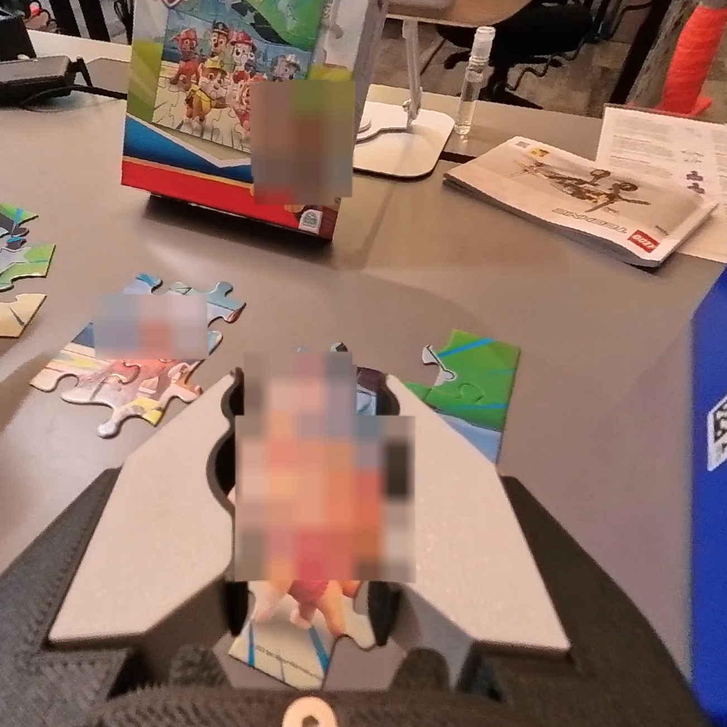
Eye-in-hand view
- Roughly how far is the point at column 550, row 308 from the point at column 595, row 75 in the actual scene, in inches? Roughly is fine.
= 132
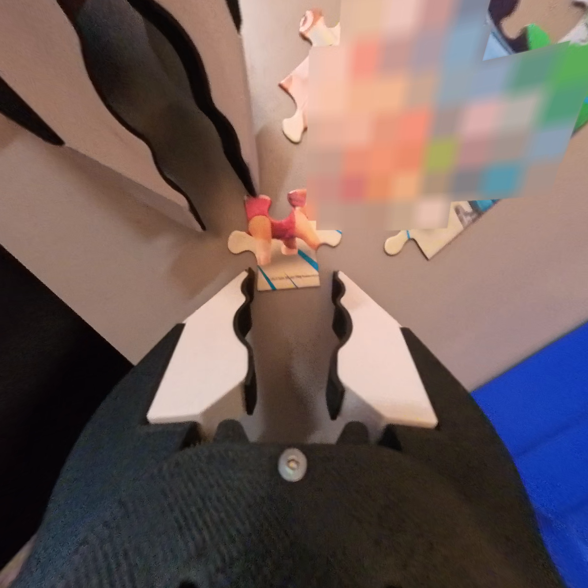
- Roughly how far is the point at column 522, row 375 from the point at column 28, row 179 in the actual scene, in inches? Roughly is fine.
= 13
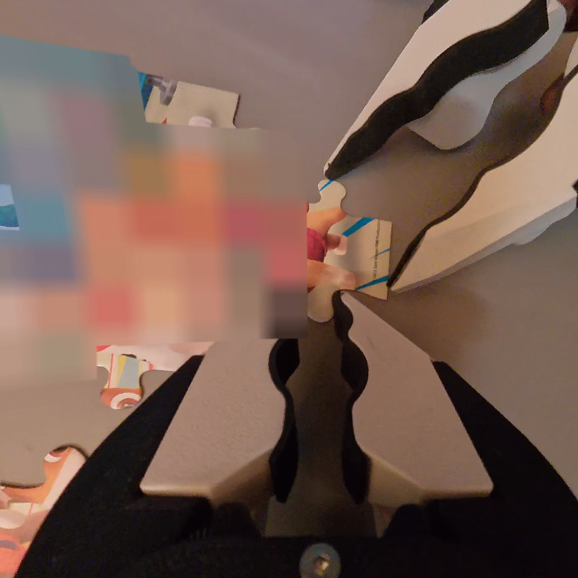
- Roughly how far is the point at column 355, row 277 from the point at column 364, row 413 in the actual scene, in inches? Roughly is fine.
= 4
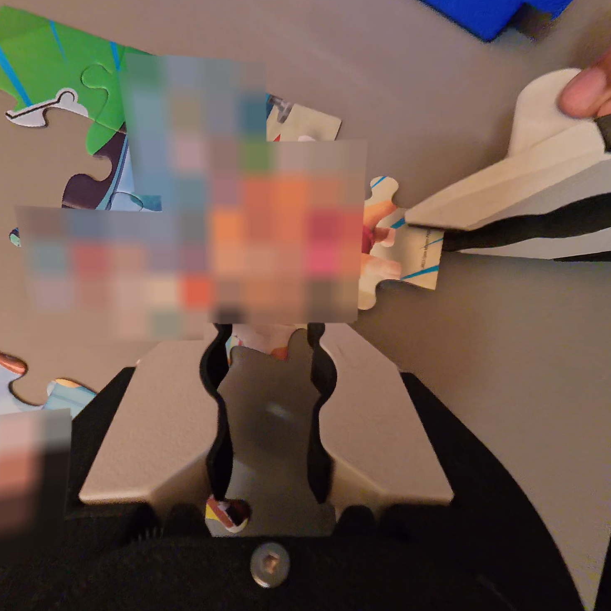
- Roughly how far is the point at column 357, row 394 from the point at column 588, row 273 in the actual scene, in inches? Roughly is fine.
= 7
